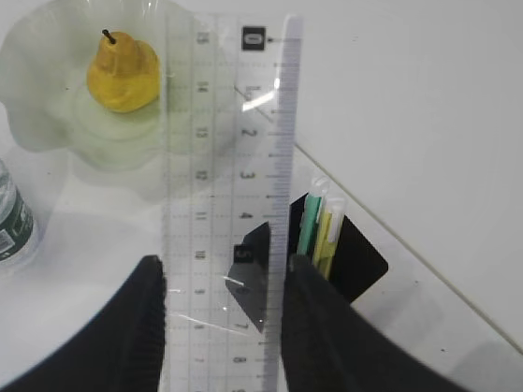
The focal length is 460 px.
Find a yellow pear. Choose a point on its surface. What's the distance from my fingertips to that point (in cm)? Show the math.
Where the fingertips would meet: at (220, 268), depth ≈ 12.1 cm
Yellow pear: at (123, 75), depth ≈ 42.3 cm
Ahead = object depth − fingertip depth = 42.3 − 12.1 = 30.2 cm
Right of the fingertips ≈ -9.3 cm
Down from the fingertips ≈ -11.4 cm
Total distance = √(ahead² + right² + down²) = √(30.2² + (-9.3)² + (-11.4)²) = 33.6 cm
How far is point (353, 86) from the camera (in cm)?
53.1
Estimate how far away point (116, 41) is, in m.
0.41
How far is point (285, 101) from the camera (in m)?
0.11
